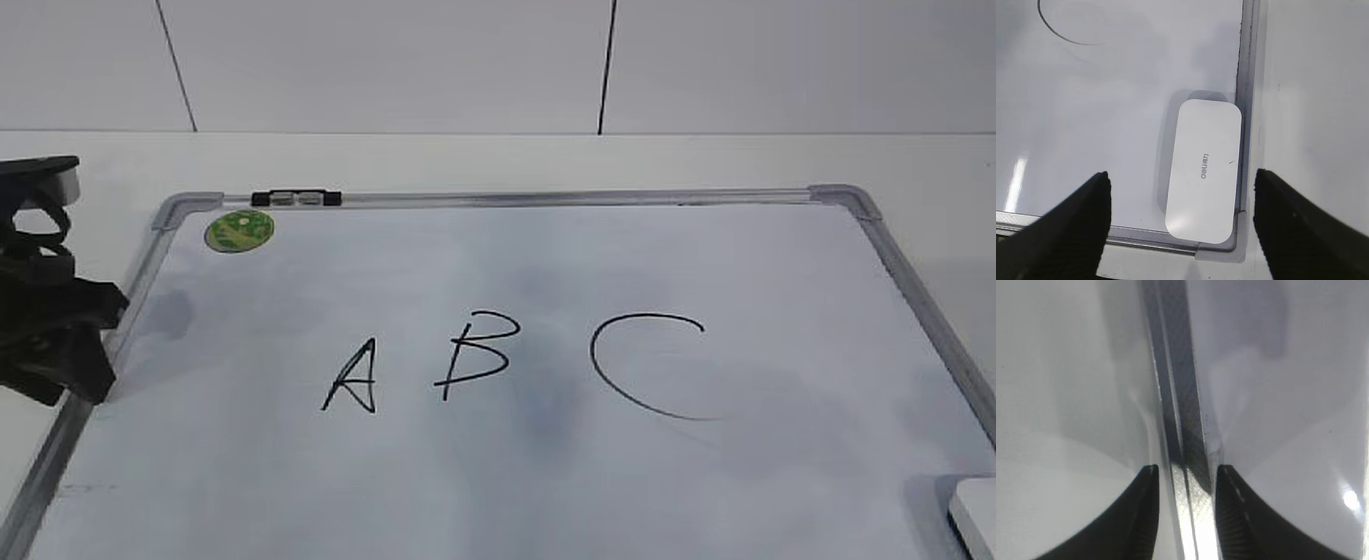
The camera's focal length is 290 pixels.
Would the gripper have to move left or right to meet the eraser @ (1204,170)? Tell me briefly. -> Right for the eraser @ (1204,170).
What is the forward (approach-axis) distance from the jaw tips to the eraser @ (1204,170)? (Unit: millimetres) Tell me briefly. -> 121 millimeters ahead.
